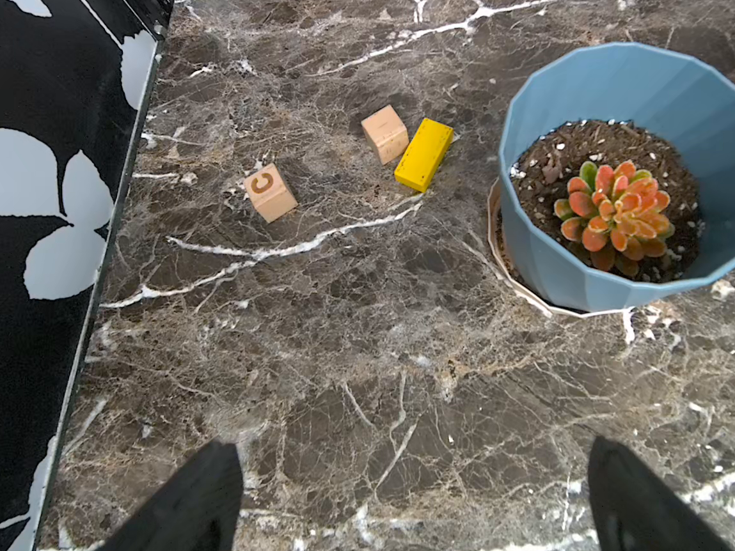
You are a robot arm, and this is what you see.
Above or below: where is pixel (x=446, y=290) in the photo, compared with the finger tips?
Above.
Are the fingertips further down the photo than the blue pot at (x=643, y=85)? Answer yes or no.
Yes.
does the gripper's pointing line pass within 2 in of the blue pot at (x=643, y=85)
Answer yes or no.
No.
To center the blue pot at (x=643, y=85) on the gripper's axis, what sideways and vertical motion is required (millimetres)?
Right 142 mm, up 36 mm.
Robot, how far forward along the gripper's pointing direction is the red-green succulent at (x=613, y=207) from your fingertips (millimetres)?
155 mm.
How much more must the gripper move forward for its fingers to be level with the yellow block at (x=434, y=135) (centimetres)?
29.9 cm.
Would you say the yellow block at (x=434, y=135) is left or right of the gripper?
Right.
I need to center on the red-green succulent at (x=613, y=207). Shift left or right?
Right.
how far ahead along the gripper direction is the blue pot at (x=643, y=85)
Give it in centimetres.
20.7 cm.
